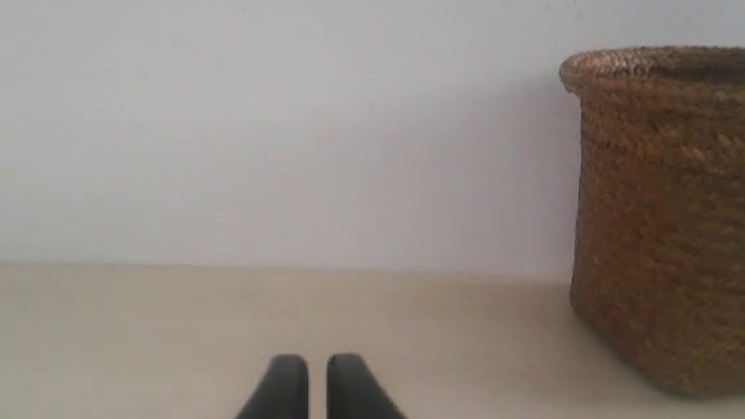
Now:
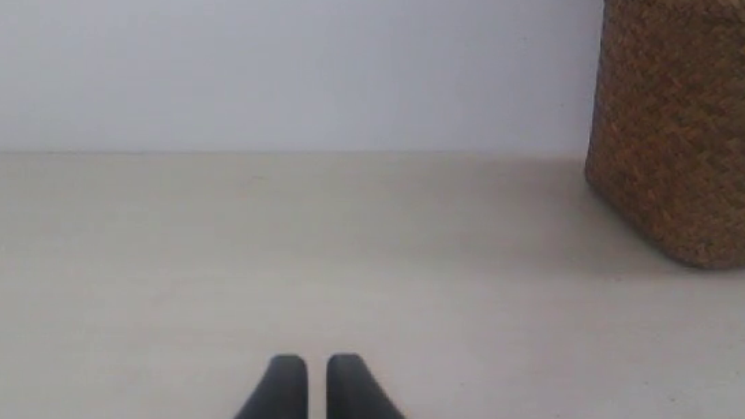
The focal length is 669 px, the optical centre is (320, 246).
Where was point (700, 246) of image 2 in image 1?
[684, 376]
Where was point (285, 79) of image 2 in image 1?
[285, 205]
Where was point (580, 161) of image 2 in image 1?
[564, 289]
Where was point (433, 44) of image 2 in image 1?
[424, 177]
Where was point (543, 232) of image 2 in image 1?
[533, 357]
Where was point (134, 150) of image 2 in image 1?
[136, 268]
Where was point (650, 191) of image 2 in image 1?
[633, 321]
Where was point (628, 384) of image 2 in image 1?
out of view
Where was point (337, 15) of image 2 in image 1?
[336, 149]
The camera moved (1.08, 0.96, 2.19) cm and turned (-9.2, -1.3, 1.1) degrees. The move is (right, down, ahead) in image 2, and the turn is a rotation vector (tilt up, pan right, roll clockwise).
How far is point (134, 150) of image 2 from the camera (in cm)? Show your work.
Same point in image 1: (136, 268)
Lens distortion: small
With the camera's turn undone = (136, 268) rotated by (9.2, 1.3, -1.1) degrees = (150, 164)
Parallax in x = 150 - 134 = 16 px
Pixels from centre = 150 - 320 = -170 px
Depth = (focal length * move right - pixels from centre * move ahead) / parallax = (669 * 1.08 - (-170) * 2.19) / 16 = (722.52 - (-372.3)) / 16 = 1094.82 / 16 = 68.4 cm
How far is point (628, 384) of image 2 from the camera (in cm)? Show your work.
Same point in image 1: out of view, so can't triangulate
Depth by eye ≈ 39.5 cm
